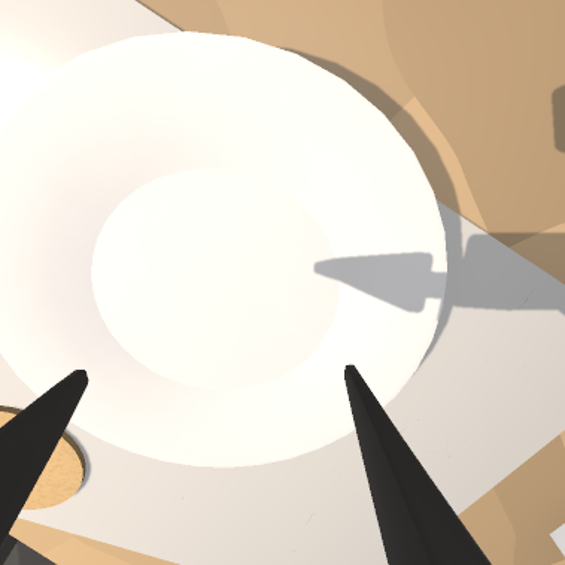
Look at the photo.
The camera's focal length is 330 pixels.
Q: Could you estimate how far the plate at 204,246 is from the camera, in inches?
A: 6.1 inches, roughly.
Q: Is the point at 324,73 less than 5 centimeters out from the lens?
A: no
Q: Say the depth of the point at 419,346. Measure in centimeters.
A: It's roughly 16.7 centimeters from the lens.
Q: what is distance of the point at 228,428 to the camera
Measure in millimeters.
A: 196 millimeters from the camera.
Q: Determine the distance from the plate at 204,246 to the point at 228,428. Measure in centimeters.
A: That's roughly 11.1 centimeters.
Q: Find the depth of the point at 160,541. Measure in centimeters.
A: About 26.3 centimeters from the camera.
